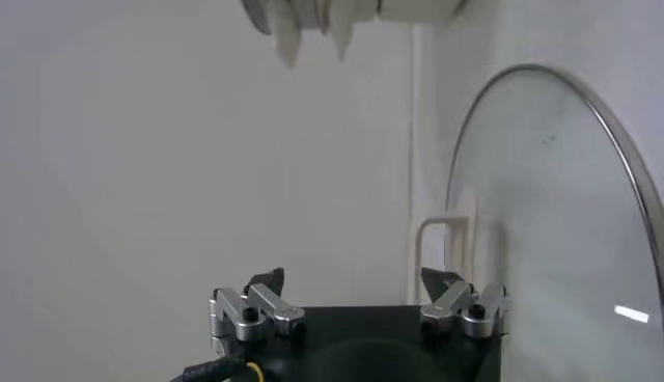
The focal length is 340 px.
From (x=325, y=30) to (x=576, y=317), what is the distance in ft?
1.074

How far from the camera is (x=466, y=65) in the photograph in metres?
0.345

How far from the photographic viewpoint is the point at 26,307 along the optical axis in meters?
0.713

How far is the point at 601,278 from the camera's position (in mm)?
162

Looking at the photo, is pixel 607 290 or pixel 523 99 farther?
pixel 523 99

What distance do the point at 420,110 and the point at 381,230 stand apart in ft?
0.794

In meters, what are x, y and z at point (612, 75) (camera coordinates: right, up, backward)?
(0.128, 0.055, -0.155)

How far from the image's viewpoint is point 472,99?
327mm

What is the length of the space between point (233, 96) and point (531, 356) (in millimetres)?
627

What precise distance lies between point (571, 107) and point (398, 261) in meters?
0.528

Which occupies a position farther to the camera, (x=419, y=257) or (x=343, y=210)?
(x=343, y=210)

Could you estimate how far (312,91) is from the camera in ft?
2.167

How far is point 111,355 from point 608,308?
881 millimetres

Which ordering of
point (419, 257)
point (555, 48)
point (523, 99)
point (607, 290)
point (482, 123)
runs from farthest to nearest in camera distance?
point (419, 257) > point (482, 123) > point (523, 99) > point (555, 48) > point (607, 290)

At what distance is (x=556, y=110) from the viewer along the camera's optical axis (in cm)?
19.5

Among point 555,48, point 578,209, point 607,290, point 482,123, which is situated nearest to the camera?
point 607,290

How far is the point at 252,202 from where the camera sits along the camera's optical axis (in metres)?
0.686

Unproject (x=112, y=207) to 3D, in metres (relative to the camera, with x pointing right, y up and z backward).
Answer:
(-0.457, -0.026, -0.694)

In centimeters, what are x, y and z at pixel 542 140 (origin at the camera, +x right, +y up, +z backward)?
(12.9, 3.3, -21.1)

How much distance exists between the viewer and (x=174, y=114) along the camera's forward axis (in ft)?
2.206

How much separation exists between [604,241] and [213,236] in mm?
657

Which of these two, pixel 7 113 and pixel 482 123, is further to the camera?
pixel 7 113

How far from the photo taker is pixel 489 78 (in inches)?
11.41
